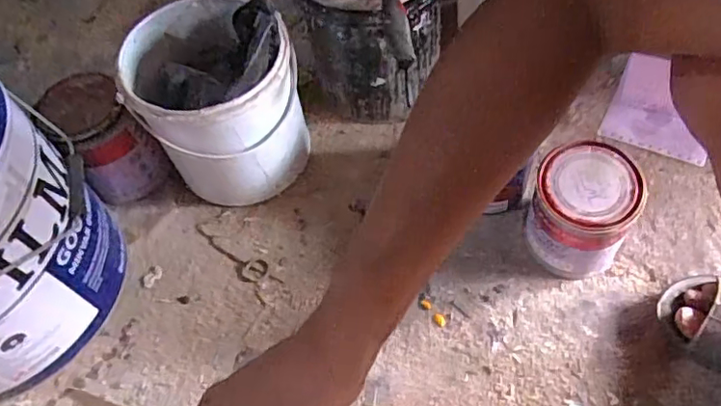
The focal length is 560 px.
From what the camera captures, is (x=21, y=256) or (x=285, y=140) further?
(x=285, y=140)

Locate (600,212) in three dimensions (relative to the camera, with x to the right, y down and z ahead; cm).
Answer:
(23.9, 0.9, 54.0)

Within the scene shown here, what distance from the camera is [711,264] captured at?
2.017ft

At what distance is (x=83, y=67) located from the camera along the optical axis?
3.026ft

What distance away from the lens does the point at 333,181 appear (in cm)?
75.3

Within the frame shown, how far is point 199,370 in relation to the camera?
0.651 metres

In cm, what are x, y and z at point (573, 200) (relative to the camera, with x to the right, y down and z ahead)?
(21.5, -0.3, 55.2)

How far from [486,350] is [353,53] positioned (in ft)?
1.228

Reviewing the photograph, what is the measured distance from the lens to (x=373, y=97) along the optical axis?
745mm

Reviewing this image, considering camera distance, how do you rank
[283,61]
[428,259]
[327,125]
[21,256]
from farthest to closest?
[327,125], [283,61], [21,256], [428,259]

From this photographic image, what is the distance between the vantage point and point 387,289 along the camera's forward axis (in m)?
0.320

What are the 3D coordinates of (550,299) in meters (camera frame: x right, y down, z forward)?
(0.218, 0.109, 0.630)

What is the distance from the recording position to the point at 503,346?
614 millimetres

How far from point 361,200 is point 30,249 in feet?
1.170

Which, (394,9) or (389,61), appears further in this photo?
(389,61)

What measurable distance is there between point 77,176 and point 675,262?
0.676 metres

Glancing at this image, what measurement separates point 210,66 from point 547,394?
55.6cm

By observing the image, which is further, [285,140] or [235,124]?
[285,140]

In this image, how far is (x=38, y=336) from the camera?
615 millimetres

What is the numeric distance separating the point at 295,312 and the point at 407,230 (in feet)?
1.248

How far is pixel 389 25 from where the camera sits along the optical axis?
56.6cm

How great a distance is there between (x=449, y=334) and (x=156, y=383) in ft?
1.054

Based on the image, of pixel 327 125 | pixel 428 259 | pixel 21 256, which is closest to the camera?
pixel 428 259
